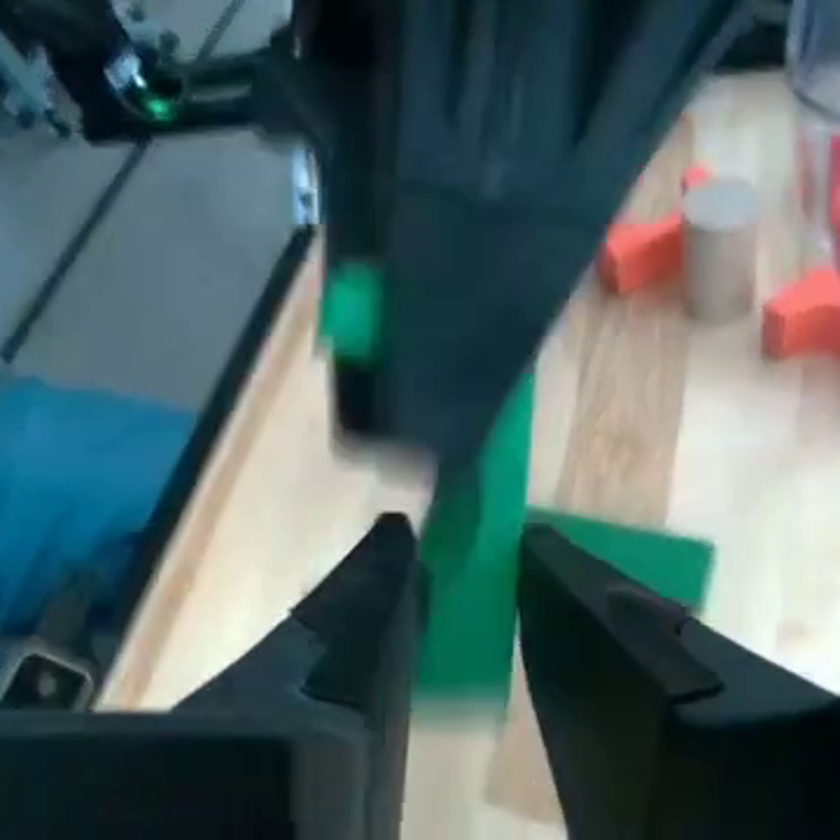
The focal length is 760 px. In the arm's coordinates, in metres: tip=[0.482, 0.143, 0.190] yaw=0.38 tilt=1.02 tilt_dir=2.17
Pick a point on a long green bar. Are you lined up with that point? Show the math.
Long green bar: at (470, 505)
Going straight down, the gripper lands at: (467, 553)
Gap right in the image ≈ 0.004 m
Gap up in the image ≈ 0.001 m
Image right, in the arm's axes = (cos(yaw), sin(yaw)) = (cos(0.38), sin(0.38)) = (0.929, 0.371)
Image up, in the arm's axes = (-sin(yaw), cos(yaw)) = (-0.371, 0.929)
Move = gap right * image right + gap up * image up = 0.004 * (0.929, 0.371) + 0.001 * (-0.371, 0.929) = (0.003, 0.002) m
New position = tip + move = (0.482, 0.143) + (0.003, 0.002) = (0.485, 0.145) m
Distance to move = sqrt(0.003^2 + 0.002^2) = 0.004 m
Lined up (within 0.02 m)? 0.004 < 0.02, so yes
